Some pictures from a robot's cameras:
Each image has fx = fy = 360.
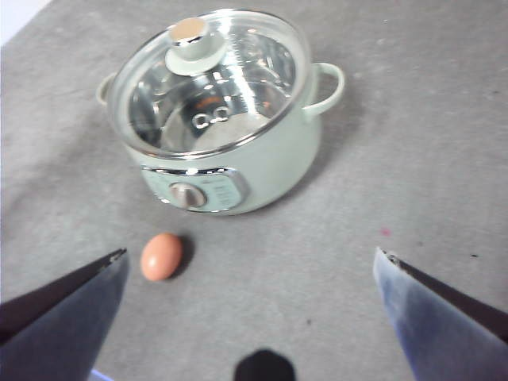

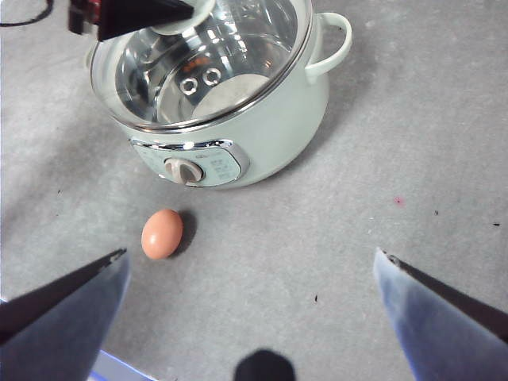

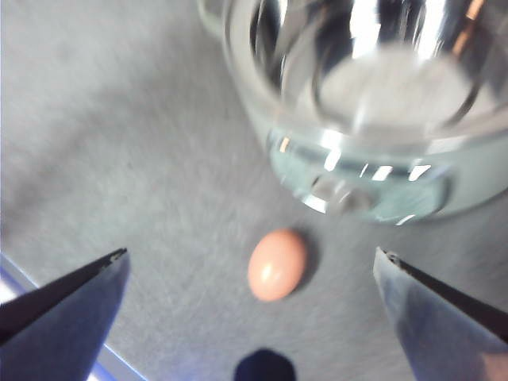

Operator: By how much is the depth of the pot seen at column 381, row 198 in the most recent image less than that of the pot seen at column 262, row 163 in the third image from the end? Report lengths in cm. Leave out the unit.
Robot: 14.7
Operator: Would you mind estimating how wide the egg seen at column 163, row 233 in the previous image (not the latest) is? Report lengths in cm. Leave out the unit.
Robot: 4.3
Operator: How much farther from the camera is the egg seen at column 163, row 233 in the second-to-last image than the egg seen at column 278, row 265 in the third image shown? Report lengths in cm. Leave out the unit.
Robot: 12.1
